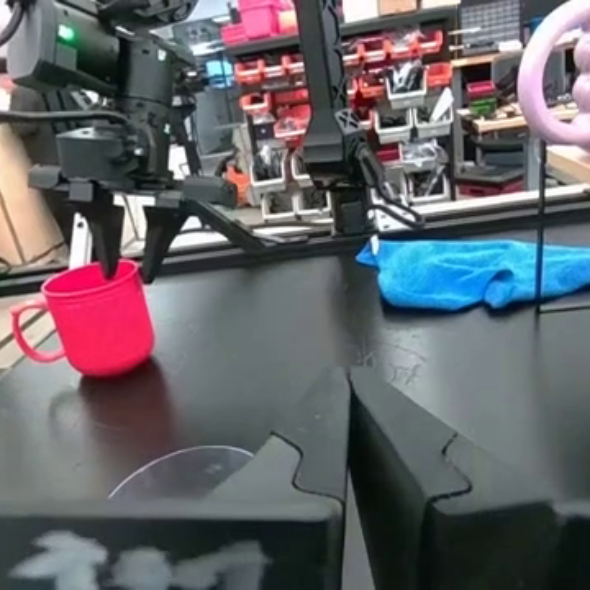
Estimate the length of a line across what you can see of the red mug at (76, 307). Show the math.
True size: about 10.9 cm
Endpoints: (68, 269), (93, 376)
Size in the image = sqrt((93 - 68)^2 + (376 - 269)^2) = 110 px
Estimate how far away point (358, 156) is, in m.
0.683
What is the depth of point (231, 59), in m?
2.403
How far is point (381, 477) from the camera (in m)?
0.074
